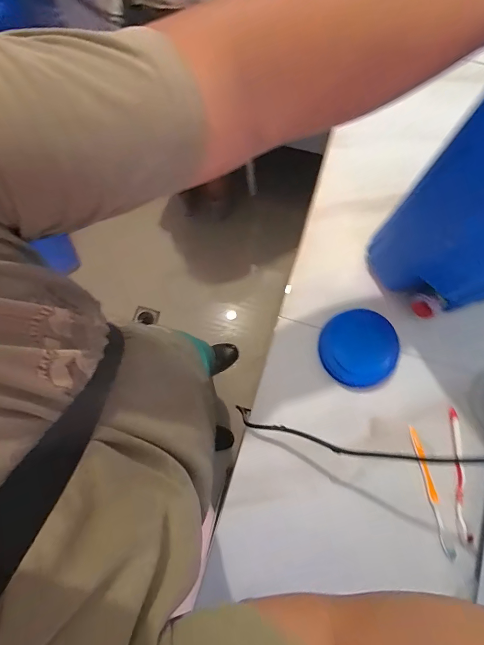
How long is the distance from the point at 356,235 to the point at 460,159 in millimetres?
255

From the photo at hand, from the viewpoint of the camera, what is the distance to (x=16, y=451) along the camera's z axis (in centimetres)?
20.3

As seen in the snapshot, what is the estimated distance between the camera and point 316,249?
0.602 m

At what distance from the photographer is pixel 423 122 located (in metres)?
0.672

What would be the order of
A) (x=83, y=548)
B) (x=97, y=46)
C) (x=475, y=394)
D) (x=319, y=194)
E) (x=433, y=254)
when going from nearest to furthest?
1. (x=97, y=46)
2. (x=83, y=548)
3. (x=433, y=254)
4. (x=475, y=394)
5. (x=319, y=194)

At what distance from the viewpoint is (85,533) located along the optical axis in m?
0.221

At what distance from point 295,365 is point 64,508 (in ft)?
1.266

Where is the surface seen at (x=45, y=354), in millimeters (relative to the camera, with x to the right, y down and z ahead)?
(-124, 20, 218)

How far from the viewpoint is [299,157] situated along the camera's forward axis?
49.02 inches

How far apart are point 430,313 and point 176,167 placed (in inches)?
18.01

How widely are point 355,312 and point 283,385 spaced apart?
0.164 meters

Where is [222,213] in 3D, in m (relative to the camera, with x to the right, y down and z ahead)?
(-0.084, -0.463, 1.472)

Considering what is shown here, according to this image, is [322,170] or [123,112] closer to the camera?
[123,112]

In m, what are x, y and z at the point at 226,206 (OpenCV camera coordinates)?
(-0.065, -0.485, 1.447)

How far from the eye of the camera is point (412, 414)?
0.528 metres

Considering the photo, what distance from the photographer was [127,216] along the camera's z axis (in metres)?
1.484

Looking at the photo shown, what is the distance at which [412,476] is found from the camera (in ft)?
1.643

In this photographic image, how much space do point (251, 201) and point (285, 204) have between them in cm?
13.5

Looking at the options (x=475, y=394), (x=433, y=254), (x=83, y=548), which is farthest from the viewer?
(x=475, y=394)

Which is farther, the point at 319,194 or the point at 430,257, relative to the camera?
the point at 319,194

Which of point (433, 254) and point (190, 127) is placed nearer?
point (190, 127)

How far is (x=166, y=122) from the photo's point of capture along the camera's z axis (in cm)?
20.0

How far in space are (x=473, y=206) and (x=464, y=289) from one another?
98mm
